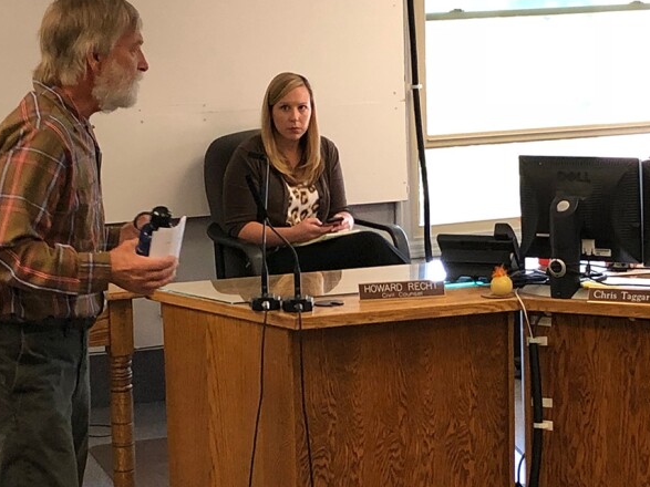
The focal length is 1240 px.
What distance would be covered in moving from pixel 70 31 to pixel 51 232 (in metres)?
0.41

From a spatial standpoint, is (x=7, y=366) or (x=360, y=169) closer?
(x=7, y=366)

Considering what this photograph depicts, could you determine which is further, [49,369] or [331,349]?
[331,349]

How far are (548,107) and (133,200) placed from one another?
1.92 metres

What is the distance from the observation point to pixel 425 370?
3.17 m

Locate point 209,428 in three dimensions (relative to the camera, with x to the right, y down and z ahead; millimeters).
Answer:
(-306, 493, 3300)

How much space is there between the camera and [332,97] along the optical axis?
4939 millimetres

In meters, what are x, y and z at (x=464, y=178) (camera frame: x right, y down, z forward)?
(0.61, -0.28, 5.42)

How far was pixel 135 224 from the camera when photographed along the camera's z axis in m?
2.72

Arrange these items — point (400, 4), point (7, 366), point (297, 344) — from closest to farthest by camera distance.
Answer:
point (7, 366)
point (297, 344)
point (400, 4)

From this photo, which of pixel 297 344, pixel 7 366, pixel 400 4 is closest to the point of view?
pixel 7 366

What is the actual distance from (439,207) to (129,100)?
2947mm

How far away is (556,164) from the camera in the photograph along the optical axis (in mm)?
3287

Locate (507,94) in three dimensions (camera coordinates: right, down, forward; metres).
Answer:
(0.80, -0.65, 5.42)

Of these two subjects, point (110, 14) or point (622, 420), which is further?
point (622, 420)

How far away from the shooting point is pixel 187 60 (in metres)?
4.76

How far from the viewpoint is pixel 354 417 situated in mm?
3140

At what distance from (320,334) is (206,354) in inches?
14.4

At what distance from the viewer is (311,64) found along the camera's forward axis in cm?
491

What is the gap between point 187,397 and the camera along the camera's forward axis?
11.0 feet

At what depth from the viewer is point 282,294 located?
3.25 meters

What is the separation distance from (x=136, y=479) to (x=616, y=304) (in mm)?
1724

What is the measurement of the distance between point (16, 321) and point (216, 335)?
887 millimetres
